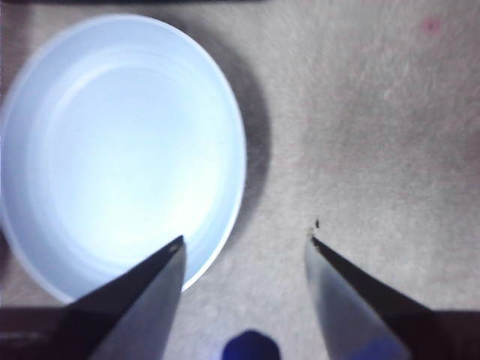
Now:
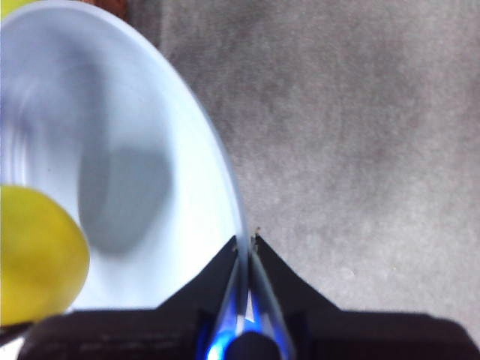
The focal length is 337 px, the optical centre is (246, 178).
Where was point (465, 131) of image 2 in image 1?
[301, 177]
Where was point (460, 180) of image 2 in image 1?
[299, 219]
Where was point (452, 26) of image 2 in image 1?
[289, 87]
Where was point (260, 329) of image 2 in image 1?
on the gripper
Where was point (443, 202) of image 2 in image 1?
[287, 239]
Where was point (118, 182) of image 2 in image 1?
out of view
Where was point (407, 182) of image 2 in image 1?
[259, 221]
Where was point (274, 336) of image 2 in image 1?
on the gripper
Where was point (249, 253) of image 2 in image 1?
on the gripper
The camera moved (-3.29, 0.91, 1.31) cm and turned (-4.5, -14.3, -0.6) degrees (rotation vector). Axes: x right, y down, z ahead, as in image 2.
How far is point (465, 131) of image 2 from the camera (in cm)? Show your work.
Same point in image 1: (301, 177)
Lens distortion: small
Corrected for the turn = (301, 177) rotated by (4.5, 14.3, 0.6) degrees = (394, 150)
Disparity in x = 394 - 465 = -71 px
Pixels from centre = 394 - 246 = 148 px
Depth = (focal length * move right - pixels from centre * move ahead) / disparity = (337 * (-3.29) - 148 * 1.31) / (-71) = (-1108.73 - 193.88) / (-71) = -1302.61 / (-71) = 18.3 cm
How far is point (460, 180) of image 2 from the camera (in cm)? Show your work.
Same point in image 1: (299, 219)
Lens distortion: small
Corrected for the turn = (299, 219) rotated by (4.5, 14.3, 0.6) degrees = (390, 195)
Disparity in x = 390 - 460 = -70 px
Pixels from centre = 390 - 246 = 144 px
Depth = (focal length * move right - pixels from centre * move ahead) / disparity = (337 * (-3.29) - 144 * 1.31) / (-70) = (-1108.73 - 188.64) / (-70) = -1297.37 / (-70) = 18.5 cm
